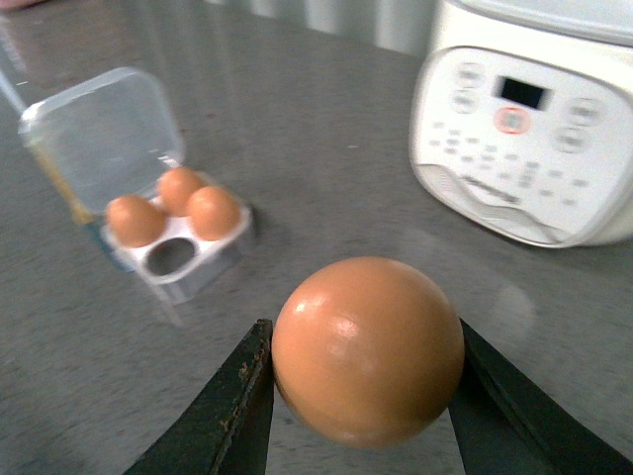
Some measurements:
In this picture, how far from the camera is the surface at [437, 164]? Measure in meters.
0.32 m
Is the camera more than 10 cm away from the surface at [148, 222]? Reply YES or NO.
YES
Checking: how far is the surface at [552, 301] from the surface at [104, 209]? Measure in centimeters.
37 cm
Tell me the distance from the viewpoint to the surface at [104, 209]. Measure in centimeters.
33 cm
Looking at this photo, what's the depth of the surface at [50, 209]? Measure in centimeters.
42 cm
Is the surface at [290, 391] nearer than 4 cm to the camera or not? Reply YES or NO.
NO
